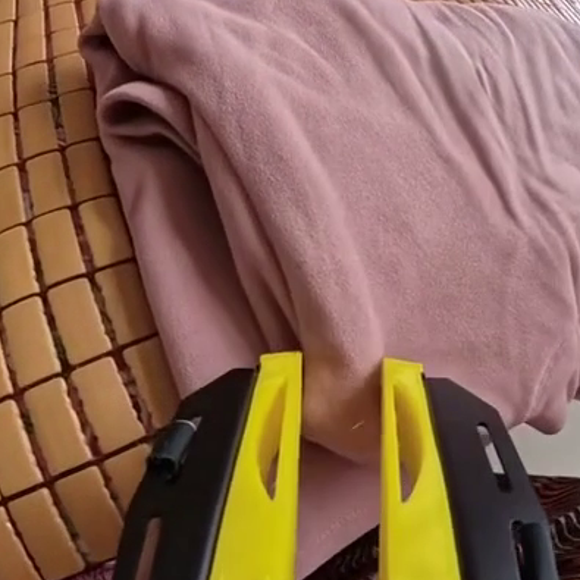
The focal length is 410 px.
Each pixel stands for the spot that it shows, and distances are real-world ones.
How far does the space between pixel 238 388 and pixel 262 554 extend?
47 mm

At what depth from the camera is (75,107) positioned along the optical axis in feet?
0.775

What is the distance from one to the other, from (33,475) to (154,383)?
0.073 m

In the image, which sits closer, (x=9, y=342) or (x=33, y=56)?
(x=9, y=342)

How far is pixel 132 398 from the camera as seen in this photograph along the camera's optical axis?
0.184 metres

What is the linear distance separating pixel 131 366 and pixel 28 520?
8.9cm

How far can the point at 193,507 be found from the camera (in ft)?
0.237

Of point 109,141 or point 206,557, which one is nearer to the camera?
point 206,557

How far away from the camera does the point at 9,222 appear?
20.2 centimetres

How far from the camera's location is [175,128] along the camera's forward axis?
203 millimetres

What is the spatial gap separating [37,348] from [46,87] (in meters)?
0.176

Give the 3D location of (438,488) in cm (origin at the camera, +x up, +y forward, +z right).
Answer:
(-3.9, 7.3, 2.9)

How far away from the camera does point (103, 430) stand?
0.174 metres

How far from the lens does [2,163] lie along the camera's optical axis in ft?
0.698

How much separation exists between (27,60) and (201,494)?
0.318 m

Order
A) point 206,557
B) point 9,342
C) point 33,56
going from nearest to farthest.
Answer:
point 206,557
point 9,342
point 33,56

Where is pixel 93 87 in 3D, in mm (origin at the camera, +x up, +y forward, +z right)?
(135, 245, -130)

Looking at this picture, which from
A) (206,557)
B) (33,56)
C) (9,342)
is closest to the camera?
(206,557)

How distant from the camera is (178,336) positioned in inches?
7.19

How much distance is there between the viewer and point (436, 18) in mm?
277

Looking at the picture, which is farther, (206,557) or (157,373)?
(157,373)

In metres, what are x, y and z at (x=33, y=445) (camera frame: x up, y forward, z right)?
(-0.066, 0.164, -0.121)
